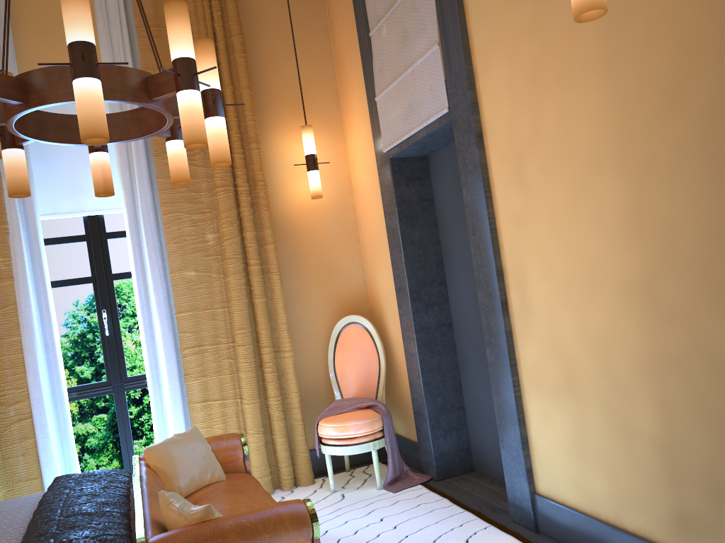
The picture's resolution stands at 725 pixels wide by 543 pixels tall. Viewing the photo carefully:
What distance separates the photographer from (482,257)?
3.25 meters

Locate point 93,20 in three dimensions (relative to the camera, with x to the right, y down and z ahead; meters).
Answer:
(-1.84, -1.82, 4.31)

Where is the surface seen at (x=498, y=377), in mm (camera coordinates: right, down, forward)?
(707, 481, 3257)

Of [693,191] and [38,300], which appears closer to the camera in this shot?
[693,191]

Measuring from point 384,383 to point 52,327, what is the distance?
2.25 meters

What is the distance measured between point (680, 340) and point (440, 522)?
1.79m

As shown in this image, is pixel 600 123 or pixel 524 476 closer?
pixel 600 123

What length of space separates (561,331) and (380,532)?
1518mm

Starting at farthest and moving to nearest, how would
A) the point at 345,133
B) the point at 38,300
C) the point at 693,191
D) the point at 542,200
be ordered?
the point at 345,133 > the point at 38,300 > the point at 542,200 > the point at 693,191

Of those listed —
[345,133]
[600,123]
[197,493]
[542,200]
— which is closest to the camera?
[600,123]

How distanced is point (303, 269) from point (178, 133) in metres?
1.96

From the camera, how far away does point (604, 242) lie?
97.5 inches

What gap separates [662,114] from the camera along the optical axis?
84.1 inches

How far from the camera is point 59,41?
13.9ft

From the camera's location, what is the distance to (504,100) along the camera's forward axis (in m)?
2.95

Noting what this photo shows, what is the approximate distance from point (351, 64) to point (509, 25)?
197cm

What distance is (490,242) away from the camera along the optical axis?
3158 millimetres

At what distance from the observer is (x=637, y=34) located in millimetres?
2189

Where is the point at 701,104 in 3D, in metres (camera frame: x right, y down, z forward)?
(1.08, -0.57, 2.00)

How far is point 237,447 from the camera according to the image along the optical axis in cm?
361

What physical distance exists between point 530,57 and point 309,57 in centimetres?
251

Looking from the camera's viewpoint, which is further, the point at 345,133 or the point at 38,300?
the point at 345,133

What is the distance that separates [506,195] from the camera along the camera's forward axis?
3041 mm
